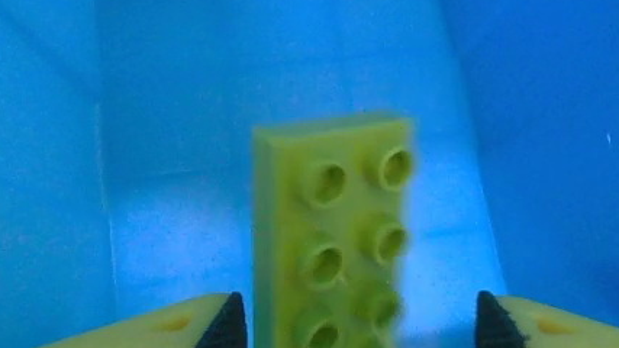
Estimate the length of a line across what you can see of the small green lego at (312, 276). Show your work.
Actual span ≈ 2.9 cm
Endpoints: (254, 276), (397, 276)
Span in pixels = 397 - 254 = 143 px
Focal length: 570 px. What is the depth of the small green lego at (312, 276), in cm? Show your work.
Depth = focal length × actual span / span in pixels = 570 × 2.9 / 143 = 11.6 cm
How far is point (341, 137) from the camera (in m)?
0.105
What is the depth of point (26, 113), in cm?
12.9
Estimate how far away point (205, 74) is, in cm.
19.6
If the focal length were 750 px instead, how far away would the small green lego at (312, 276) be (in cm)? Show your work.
Depth = focal length × actual span / span in pixels = 750 × 2.9 / 143 = 15.2 cm
